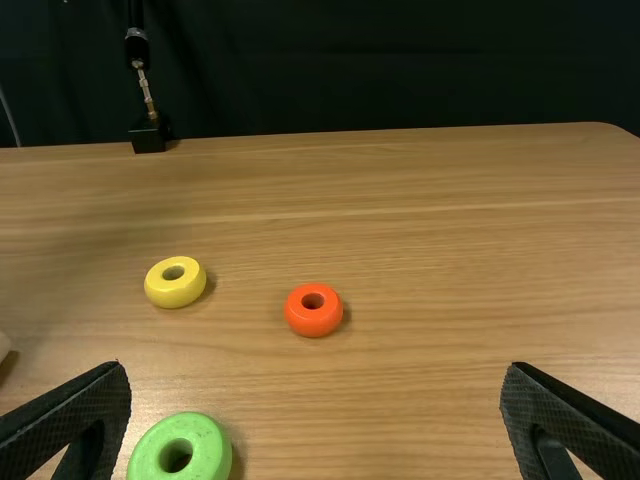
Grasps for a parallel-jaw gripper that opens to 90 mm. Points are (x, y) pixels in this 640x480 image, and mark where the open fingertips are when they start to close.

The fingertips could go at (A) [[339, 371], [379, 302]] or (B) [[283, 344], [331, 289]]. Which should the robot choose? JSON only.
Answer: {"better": "B", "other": "misses"}

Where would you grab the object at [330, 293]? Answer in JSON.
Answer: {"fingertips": [[271, 319], [357, 314]]}

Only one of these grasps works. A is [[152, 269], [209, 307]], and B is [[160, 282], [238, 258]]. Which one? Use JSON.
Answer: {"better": "A", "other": "finger_hits_object"}

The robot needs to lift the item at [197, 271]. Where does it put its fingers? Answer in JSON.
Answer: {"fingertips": [[135, 302], [218, 274]]}

